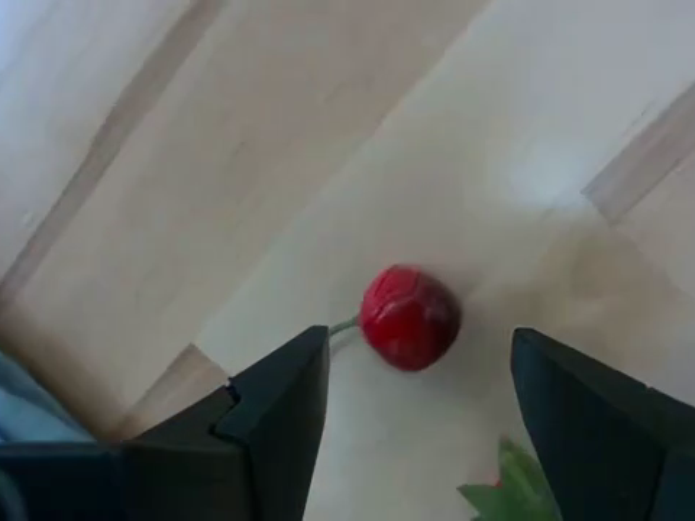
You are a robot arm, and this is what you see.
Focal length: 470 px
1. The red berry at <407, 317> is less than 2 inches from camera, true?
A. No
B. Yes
A
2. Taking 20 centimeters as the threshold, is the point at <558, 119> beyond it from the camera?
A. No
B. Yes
A
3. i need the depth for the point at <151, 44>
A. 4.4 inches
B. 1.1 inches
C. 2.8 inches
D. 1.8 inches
A
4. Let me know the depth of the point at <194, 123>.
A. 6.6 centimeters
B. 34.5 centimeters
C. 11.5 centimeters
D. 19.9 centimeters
C
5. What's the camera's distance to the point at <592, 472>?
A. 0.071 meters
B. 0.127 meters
A
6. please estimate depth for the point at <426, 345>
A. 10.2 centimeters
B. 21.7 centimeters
A
